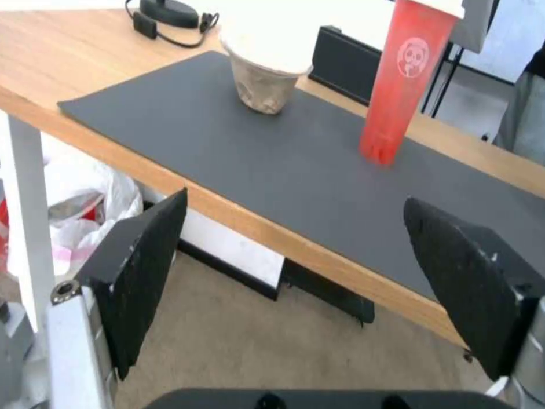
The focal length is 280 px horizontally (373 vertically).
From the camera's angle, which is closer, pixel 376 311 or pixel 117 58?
pixel 117 58

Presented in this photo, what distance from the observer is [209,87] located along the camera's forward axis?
0.470 metres

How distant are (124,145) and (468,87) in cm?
320.1

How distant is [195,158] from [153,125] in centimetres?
6.9

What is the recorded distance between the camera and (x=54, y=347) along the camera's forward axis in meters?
0.063

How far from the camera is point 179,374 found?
94.1cm

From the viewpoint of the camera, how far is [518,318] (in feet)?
0.253

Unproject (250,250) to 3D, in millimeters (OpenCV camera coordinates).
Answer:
(-95, 149, 1220)

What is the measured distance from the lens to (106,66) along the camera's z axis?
1.378ft

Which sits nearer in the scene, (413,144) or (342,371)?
(413,144)

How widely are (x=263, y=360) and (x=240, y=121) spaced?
829mm

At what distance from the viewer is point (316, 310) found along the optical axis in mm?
1276

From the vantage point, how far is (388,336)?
1286 mm

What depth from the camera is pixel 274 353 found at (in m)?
1.082

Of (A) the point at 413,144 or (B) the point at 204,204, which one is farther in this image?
(A) the point at 413,144

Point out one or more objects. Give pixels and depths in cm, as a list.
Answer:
- cup (401,84): 37.9 cm
- bowl (264,73): 38.5 cm

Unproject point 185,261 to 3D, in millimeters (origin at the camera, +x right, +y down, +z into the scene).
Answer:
(-398, 195, 1280)

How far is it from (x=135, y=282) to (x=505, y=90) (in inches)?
133.13
